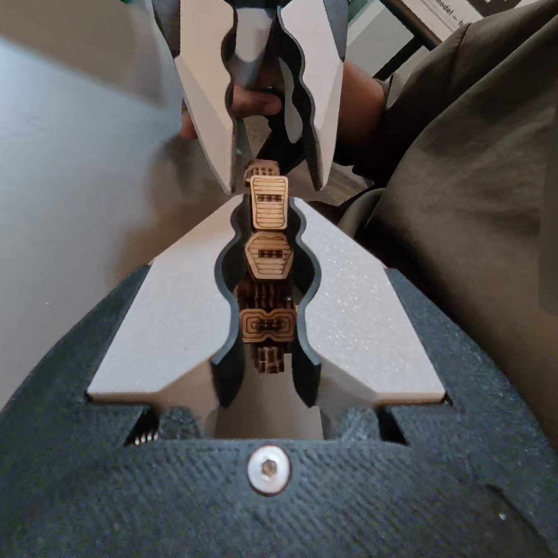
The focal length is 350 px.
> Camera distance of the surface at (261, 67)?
20.0 cm or so.
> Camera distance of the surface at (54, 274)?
14.6 cm or so.
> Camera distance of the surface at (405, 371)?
7.1 cm or so.
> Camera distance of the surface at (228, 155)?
14.1 cm or so.
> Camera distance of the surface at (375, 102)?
36.2 cm or so.
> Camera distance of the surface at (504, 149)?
22.1 cm or so.
